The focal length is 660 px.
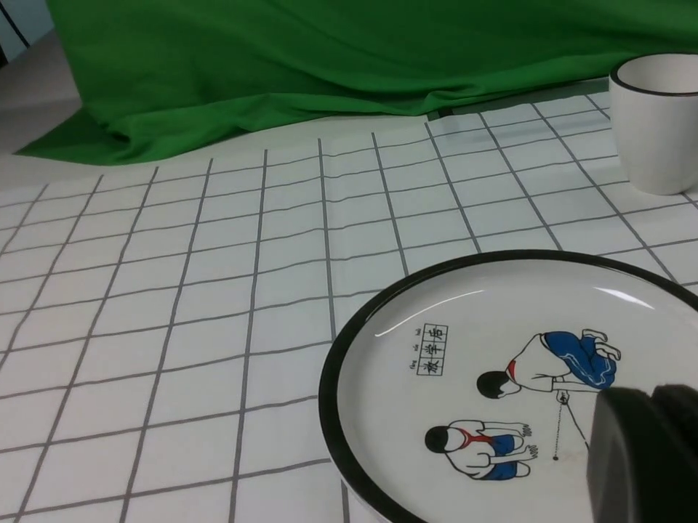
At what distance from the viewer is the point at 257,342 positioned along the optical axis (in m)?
0.361

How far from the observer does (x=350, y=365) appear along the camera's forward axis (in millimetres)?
310

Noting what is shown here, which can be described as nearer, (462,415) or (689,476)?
(689,476)

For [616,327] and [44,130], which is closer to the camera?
[616,327]

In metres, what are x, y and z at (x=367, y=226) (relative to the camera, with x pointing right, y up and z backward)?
(0.013, 0.023, -0.443)

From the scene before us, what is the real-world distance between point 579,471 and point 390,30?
44.3cm

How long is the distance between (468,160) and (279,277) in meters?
0.186

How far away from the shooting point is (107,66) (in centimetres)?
60.5

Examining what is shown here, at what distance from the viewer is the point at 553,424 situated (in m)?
0.276

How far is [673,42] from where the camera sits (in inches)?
23.28

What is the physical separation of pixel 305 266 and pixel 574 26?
35.8 centimetres

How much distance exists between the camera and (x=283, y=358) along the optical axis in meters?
0.346

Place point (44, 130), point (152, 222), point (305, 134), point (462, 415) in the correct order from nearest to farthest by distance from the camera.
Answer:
point (462, 415) → point (152, 222) → point (305, 134) → point (44, 130)

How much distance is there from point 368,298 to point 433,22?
1.042 ft

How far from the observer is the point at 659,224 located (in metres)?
0.396

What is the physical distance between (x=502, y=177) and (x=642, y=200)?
98mm

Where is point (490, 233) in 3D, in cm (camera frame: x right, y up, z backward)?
(9.0, 1.8, -41.5)

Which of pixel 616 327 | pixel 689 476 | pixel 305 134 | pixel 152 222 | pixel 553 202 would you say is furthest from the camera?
pixel 305 134

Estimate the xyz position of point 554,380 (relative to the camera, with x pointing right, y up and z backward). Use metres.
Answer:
(0.094, -0.055, -0.296)

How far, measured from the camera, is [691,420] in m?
0.098

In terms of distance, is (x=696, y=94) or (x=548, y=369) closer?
(x=548, y=369)

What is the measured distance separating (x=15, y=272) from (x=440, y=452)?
0.332 metres

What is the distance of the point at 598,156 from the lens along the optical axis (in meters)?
0.476
